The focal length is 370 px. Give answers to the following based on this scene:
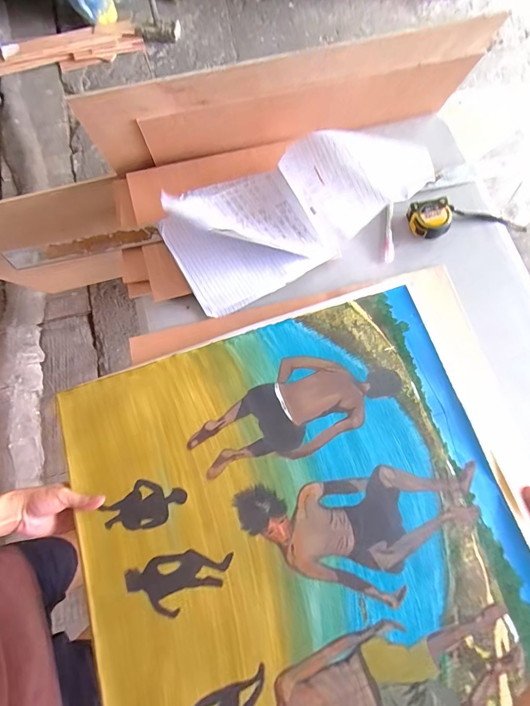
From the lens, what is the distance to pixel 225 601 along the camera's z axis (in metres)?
0.511

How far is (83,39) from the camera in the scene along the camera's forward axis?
1784mm

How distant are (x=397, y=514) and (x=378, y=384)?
0.632 ft

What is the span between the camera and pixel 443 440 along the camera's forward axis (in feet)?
1.879

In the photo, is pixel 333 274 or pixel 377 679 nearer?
pixel 377 679

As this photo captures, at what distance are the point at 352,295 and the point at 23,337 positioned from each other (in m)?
1.270

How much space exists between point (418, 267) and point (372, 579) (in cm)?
51.9

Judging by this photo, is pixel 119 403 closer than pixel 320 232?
Yes

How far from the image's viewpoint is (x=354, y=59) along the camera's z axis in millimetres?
570

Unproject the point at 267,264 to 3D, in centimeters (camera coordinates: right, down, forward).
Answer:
(0.5, -15.2, 63.7)

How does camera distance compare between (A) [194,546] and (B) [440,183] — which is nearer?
(A) [194,546]

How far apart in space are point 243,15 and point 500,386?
2.250m

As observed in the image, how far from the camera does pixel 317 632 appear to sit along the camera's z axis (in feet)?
1.632

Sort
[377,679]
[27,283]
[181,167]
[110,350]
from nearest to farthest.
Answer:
[377,679], [181,167], [27,283], [110,350]

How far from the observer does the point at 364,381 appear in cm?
59.7

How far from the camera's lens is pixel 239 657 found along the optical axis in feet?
1.616

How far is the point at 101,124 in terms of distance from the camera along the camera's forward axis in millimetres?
564

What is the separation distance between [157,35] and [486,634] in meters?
2.465

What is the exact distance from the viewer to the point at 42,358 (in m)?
1.357

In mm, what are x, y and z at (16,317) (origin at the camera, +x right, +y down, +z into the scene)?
(-934, -132, 1392)

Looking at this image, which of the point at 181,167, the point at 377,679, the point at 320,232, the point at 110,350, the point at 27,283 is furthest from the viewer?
the point at 110,350

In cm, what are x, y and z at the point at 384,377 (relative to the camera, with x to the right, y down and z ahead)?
(19.3, 3.9, 59.7)

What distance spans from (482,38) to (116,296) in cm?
127.0
